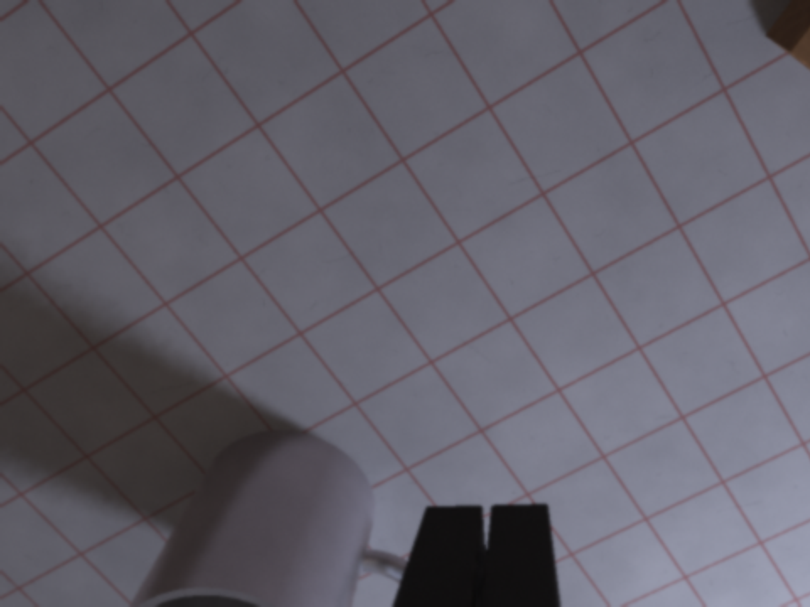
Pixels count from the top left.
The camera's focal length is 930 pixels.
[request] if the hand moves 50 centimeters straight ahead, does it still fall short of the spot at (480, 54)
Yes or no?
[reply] No
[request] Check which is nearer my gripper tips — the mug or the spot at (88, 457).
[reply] mug
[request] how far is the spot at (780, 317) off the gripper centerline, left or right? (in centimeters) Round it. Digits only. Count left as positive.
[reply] -10
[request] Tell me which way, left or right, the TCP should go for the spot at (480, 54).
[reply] left
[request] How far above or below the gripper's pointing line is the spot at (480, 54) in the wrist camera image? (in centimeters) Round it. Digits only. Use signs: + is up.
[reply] 4
